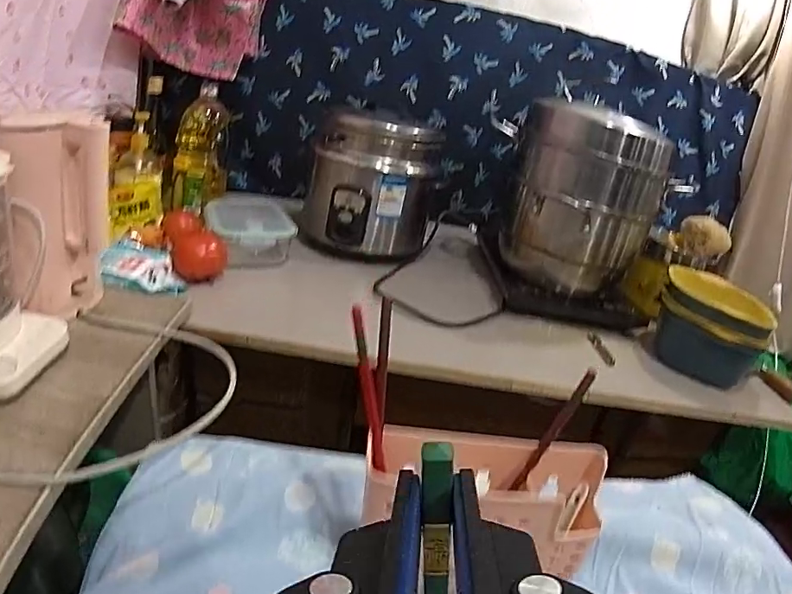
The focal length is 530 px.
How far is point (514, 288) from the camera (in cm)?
90.3
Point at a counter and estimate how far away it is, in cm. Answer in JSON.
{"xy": [436, 337], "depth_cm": 77.1}
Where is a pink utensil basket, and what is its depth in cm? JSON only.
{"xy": [555, 527], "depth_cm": 36.3}
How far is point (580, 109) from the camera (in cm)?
77.5
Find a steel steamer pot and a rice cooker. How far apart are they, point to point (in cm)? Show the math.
Steel steamer pot: pixel (594, 200), depth ≈ 80.2 cm
Rice cooker: pixel (370, 190), depth ≈ 87.9 cm
Gap in the image plane ≈ 36.6 cm
Depth gap = 87.9 − 80.2 = 7.7 cm
Straight-line distance = √(gap in the image plane² + depth gap²) = √(36.6² + 7.7²) = 37.4 cm
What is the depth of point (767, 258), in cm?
106.1
